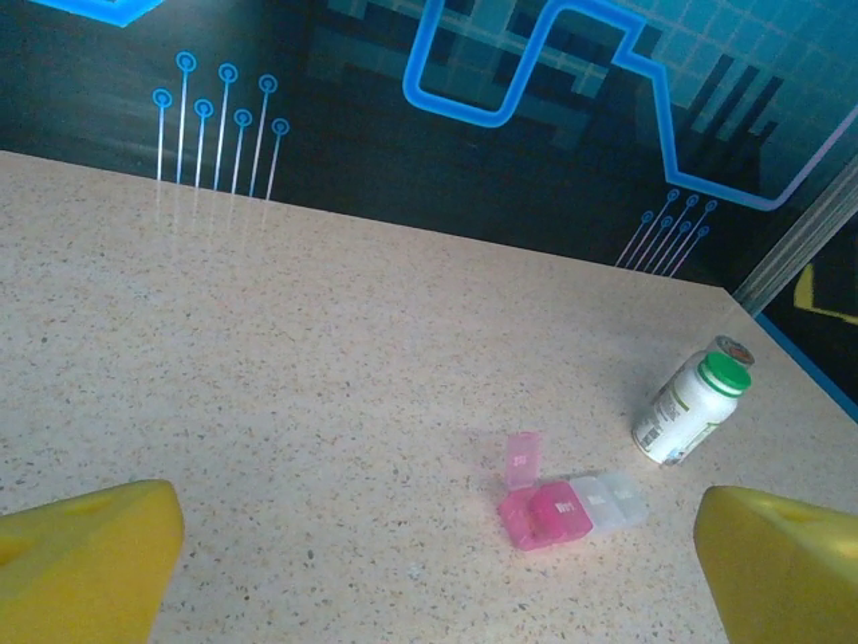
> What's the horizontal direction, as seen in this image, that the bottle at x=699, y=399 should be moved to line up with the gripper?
Left.
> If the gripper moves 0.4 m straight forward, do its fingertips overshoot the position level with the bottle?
Yes.
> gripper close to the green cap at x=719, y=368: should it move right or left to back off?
Left.
